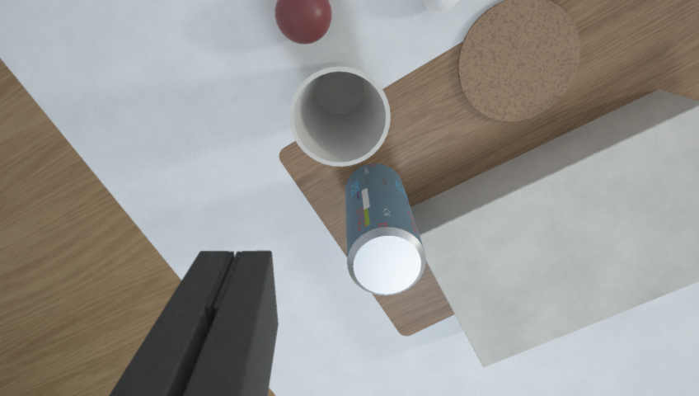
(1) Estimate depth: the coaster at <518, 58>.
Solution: I'd estimate 38.7cm.
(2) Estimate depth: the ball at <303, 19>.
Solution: I'd estimate 33.6cm.
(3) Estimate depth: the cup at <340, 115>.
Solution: I'd estimate 39.8cm.
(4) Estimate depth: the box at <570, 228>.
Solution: I'd estimate 39.2cm.
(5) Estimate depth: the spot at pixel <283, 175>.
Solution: I'd estimate 42.8cm.
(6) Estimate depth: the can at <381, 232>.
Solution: I'd estimate 30.4cm.
